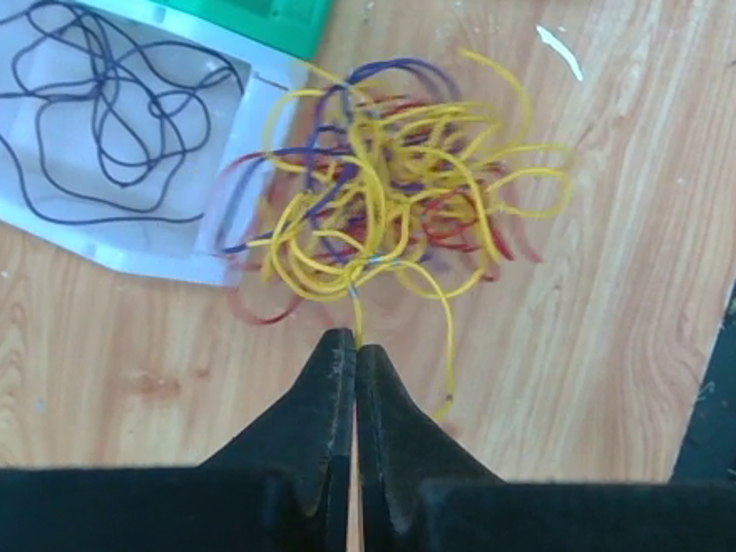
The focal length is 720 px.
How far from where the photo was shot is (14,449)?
0.449 metres

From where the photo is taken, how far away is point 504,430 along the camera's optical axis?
38.6 centimetres

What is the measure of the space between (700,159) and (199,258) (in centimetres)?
24.9

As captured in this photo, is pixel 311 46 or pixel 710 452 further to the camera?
pixel 710 452

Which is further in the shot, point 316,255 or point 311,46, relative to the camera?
point 316,255

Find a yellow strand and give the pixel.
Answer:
(358, 308)

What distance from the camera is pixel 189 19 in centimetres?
31.2

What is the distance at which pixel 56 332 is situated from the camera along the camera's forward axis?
0.433 meters

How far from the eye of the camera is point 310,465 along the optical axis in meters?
0.081

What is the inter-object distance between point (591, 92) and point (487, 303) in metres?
0.118

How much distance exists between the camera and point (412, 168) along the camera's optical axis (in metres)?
0.359

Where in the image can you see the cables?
[390, 196]

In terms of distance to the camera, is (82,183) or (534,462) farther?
(82,183)

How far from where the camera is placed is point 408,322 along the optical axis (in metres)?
0.389

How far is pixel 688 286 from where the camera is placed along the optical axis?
359mm

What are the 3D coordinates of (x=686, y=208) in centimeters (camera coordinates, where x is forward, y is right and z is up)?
(35.4, 15.6, 3.3)

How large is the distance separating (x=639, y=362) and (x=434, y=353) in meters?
0.105

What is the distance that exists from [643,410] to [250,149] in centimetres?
23.8

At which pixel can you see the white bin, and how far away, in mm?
[66,230], 336 mm

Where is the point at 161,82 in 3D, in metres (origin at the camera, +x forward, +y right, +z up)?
(0.397, -0.115, 0.107)
